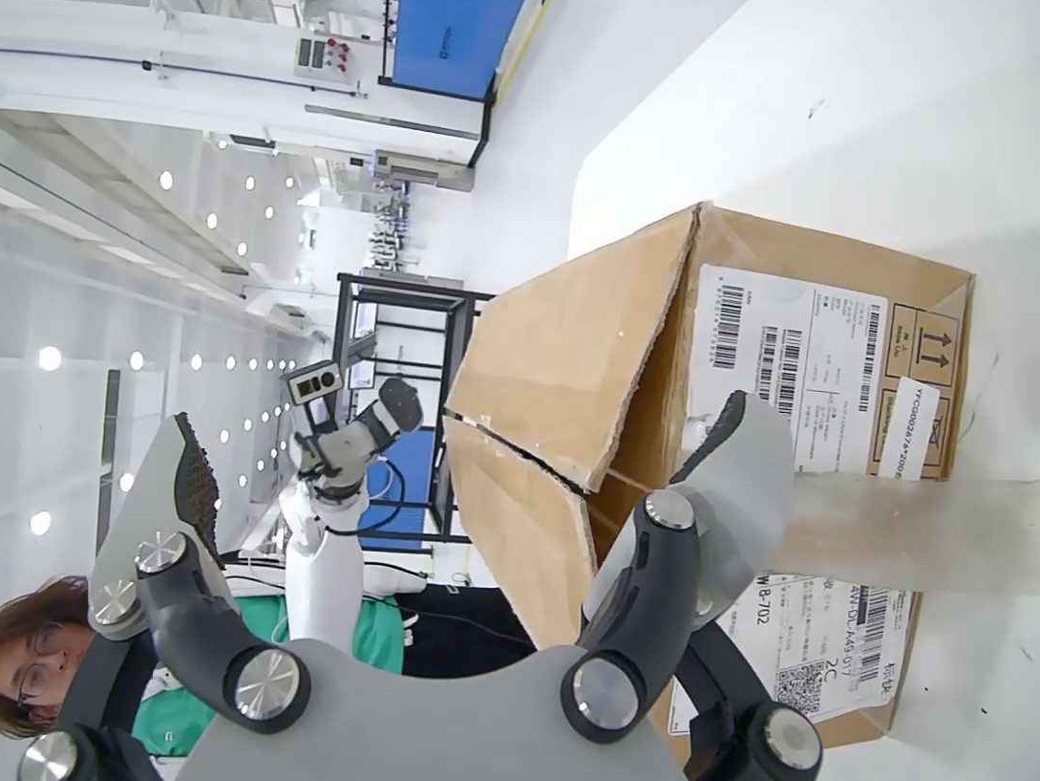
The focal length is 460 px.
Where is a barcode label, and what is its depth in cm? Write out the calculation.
Pixel: (874, 316)
Endpoints: (864, 412), (875, 306)
Span in pixels = sqrt((875 - 864)**2 + (412 - 306)**2) = 107 px
True span ~ 4.5 cm
Distance = focal length * true span / span in pixels = 460 * 4.5 / 107 = 19.3 cm
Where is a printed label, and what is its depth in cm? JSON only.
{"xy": [823, 642], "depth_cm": 19.7}
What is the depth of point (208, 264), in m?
5.503
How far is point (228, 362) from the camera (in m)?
5.968
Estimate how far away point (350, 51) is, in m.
4.041
